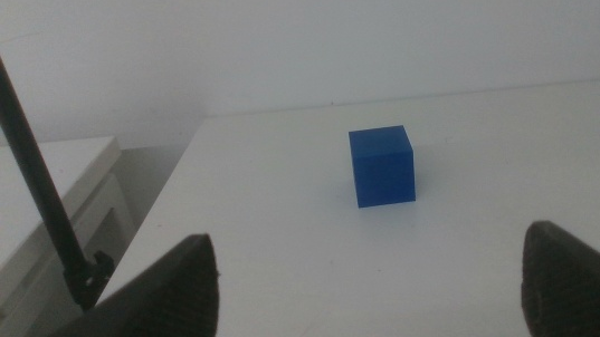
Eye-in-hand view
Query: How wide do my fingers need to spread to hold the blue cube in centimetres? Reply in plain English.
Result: Best guess: 5.0 cm.
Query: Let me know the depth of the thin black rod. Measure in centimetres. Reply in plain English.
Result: 40.8 cm, roughly.
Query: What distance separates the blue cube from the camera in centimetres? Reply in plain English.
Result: Roughly 41.9 cm from the viewpoint.
